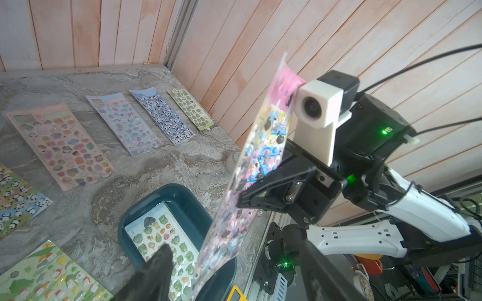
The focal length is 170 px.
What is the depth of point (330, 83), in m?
0.15
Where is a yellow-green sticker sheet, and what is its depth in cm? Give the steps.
Position in the image: (181, 96)
Edge pixels: (176, 89), (208, 128)
Size in the image = √((208 − 176)² + (128 − 89)²) = 50 px
Actual size ≈ 19.5 cm
Depth = focal length × actual size / size in the image = 170 × 19.5 / 50 = 66.3 cm
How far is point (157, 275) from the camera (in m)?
0.08
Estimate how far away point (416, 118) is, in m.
0.50
